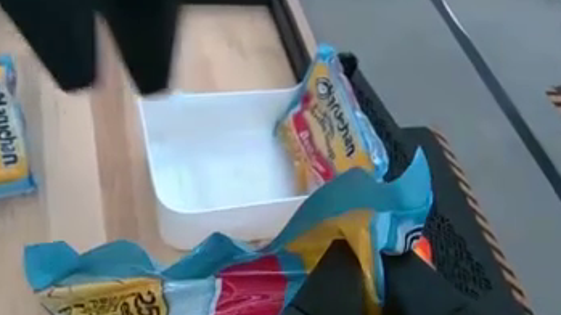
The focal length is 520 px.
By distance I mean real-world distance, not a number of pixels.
If I drew a straight line from the spot at pixel (34, 7) to the spot at pixel (235, 307), how long would it be? 3.9 in
Say the depth of the spot at pixel (531, 235). 64.3 in
Could you estimate how far the spot at pixel (235, 307) is from the camera? 4.5 in
Which is nearest the camera out of the spot at pixel (21, 222) and the spot at pixel (449, 18)? the spot at pixel (21, 222)
